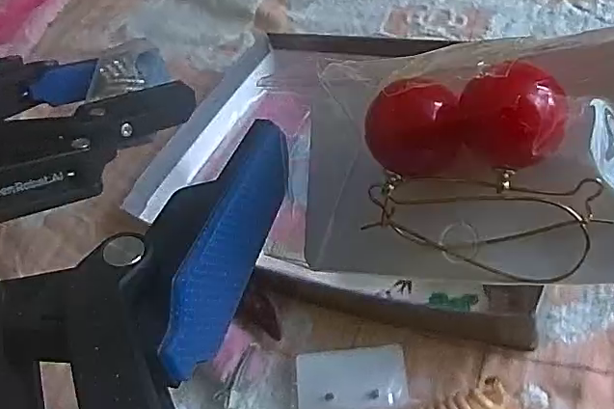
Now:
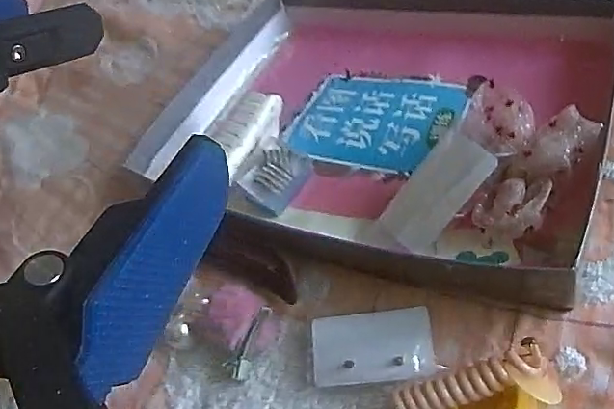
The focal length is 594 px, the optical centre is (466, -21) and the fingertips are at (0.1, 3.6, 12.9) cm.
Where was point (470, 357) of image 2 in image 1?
[441, 392]
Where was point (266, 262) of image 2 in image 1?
[254, 301]
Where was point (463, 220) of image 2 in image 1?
[436, 266]
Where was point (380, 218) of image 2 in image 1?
[360, 263]
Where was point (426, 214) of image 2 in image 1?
[402, 259]
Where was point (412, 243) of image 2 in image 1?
[388, 286]
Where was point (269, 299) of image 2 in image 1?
[256, 336]
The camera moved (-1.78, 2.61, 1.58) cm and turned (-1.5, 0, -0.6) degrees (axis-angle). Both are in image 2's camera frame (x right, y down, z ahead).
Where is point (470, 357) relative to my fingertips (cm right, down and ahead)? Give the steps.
Same point in image 1: (441, 392)
Lens distortion: too large to triangulate
Depth ≈ 25.2 cm
Right of the camera ≈ 0.2 cm
Down from the camera ≈ 18.8 cm
Offset = (right, down, depth) - fingertips = (0.2, 18.8, 25.2) - (0.1, 3.6, 12.9) = (0.1, 15.2, 12.3) cm
Between the fingers? no
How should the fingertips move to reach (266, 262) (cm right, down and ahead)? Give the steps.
Same point in image 1: (254, 301)
Lens distortion: too large to triangulate
Depth ≈ 29.2 cm
Right of the camera ≈ -11.2 cm
Down from the camera ≈ 15.9 cm
Offset = (right, down, depth) - fingertips = (-11.2, 15.9, 29.2) - (0.1, 3.6, 12.9) = (-11.3, 12.3, 16.3) cm
Between the fingers? no
